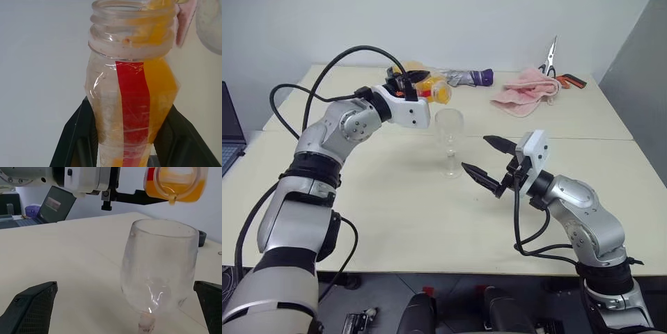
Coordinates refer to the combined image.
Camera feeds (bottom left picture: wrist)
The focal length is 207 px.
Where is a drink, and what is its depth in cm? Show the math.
Pixel: (174, 186)
Opposite edges: (145, 173), (206, 181)
Apparent span = sqrt((206 - 145)^2 + (181 - 173)^2) = 62 px
True span: about 5.3 cm
Depth = focal length * true span / apparent span = 207 * 5.3 / 62 = 17.7 cm
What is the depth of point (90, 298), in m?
0.379
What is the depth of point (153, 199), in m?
0.222
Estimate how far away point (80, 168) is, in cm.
17.7
